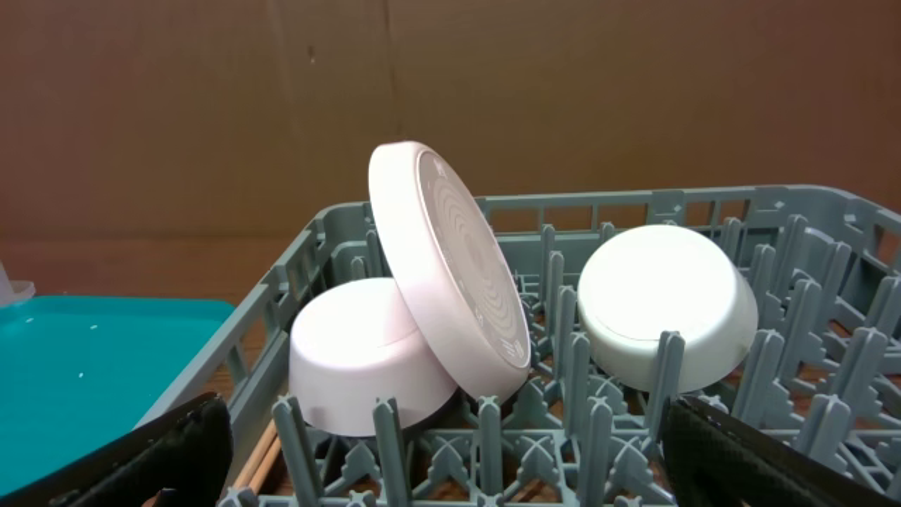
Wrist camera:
| fingertip advance needed to reach the white bowl seen at <662, 282> | 7.4 in |
| the white bowl seen at <662, 282> lateral side vs the fingertips | Right |
